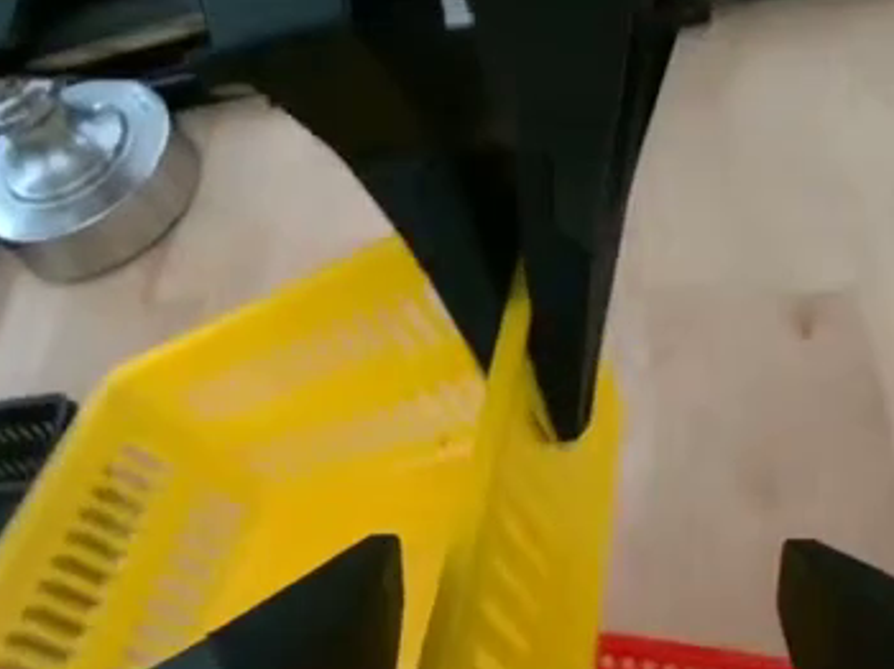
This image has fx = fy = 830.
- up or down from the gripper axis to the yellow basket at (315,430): down
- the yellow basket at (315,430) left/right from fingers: left by 2.7 inches
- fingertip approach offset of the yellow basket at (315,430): 4.7 inches
